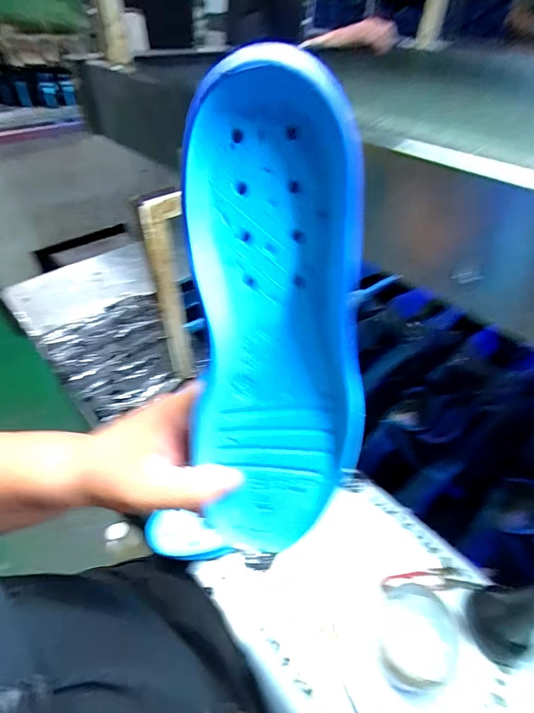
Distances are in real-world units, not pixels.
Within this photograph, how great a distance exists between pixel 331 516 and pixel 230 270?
40.7 cm

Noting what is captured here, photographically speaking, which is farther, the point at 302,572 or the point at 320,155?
the point at 302,572

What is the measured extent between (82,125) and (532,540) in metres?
1.729

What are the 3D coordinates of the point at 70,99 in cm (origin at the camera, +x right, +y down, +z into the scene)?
(-84.9, -111.1, 160.0)

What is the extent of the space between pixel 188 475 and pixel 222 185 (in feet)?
0.529

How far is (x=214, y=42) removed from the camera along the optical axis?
560 millimetres

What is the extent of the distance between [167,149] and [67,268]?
51.3cm

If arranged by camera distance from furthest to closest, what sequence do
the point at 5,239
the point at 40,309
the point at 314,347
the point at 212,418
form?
the point at 5,239
the point at 40,309
the point at 212,418
the point at 314,347

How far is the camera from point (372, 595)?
16.42 inches

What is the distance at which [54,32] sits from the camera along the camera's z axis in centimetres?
148.3

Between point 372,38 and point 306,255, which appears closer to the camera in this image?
point 306,255

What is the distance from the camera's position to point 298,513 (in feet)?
0.785

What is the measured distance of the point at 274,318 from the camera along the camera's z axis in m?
0.196

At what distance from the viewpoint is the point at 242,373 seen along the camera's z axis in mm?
212

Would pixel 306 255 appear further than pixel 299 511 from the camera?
No

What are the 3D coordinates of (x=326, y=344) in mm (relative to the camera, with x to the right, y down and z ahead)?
(32, -6, 199)

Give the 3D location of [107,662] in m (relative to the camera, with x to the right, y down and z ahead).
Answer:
(-0.102, 0.195, 0.236)

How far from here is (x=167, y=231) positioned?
1.449 ft

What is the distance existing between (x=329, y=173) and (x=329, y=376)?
103 mm

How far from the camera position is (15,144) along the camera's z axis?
1.378m

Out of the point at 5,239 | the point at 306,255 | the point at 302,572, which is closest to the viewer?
the point at 306,255

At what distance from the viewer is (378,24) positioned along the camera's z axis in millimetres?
799
